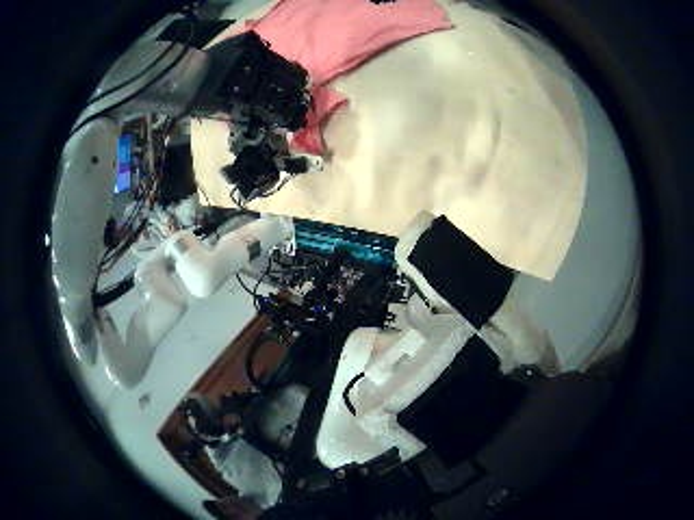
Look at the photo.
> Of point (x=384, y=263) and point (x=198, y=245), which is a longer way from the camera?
point (x=384, y=263)
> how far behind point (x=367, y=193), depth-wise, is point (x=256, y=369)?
about 89.9 cm
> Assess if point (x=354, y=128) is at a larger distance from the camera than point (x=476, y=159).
yep
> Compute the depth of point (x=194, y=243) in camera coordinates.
about 28.1 cm
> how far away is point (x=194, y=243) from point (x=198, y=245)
about 1.2 cm
